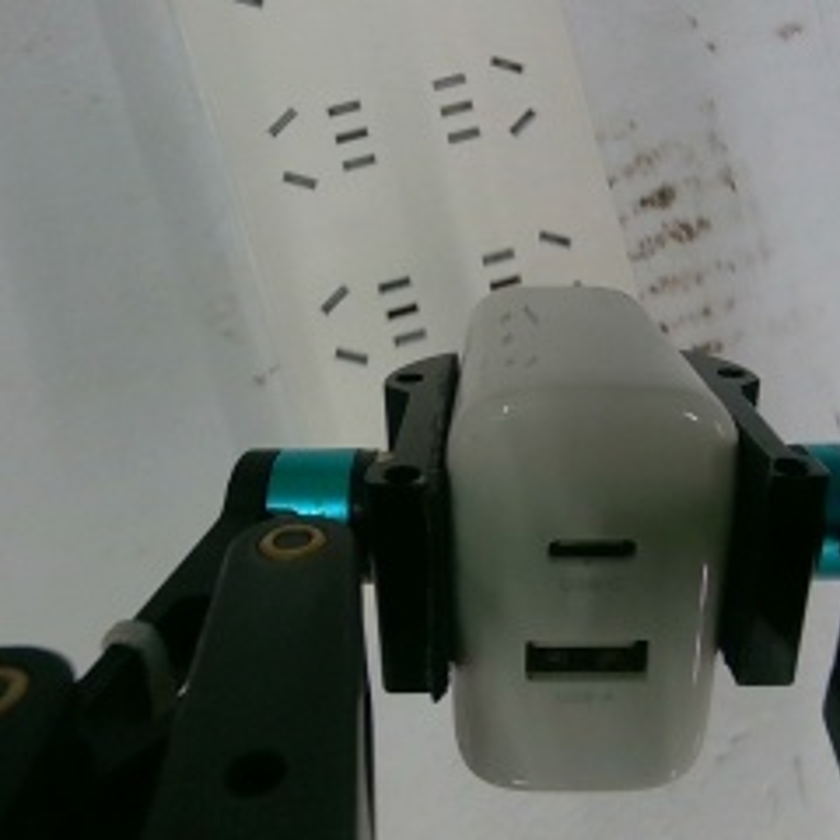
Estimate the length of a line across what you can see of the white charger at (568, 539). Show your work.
True size ≈ 3.0 cm
Opposite edges: (453, 539), (726, 539)
Size in the image = 726 - 453 = 273 px
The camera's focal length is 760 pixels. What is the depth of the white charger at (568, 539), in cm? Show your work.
Depth = focal length · true size / size in the image = 760 · 3.0 / 273 = 8.4 cm
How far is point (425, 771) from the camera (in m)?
0.21
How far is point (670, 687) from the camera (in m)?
0.09
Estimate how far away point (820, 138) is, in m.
0.21
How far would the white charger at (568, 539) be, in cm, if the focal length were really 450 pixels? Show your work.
Depth = focal length · true size / size in the image = 450 · 3.0 / 273 = 4.9 cm
